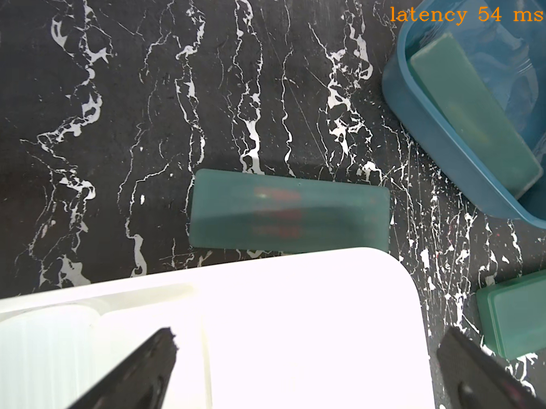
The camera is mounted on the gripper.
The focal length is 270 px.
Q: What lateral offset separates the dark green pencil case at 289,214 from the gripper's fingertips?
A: Estimate: 2.1 cm left.
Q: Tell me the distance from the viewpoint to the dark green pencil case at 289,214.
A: Estimated at 26.8 cm.
